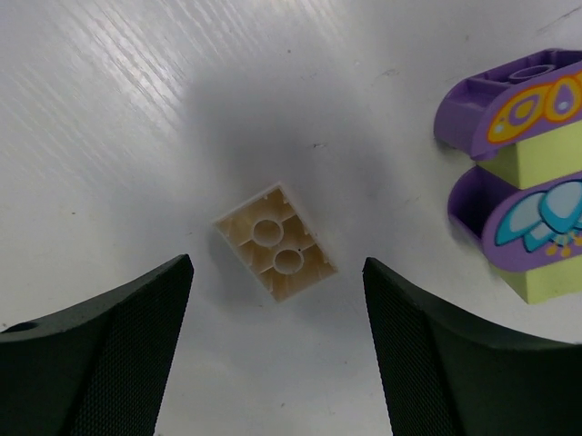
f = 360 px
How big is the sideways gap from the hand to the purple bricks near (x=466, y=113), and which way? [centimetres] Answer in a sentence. Measured left/right from the fingertips, the purple bricks near (x=466, y=113) sits 6.7 centimetres right.
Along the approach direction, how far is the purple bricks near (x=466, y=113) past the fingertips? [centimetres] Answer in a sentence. The forward offset of the purple bricks near (x=466, y=113) from the gripper's fingertips along the tool axis is 2.7 centimetres.
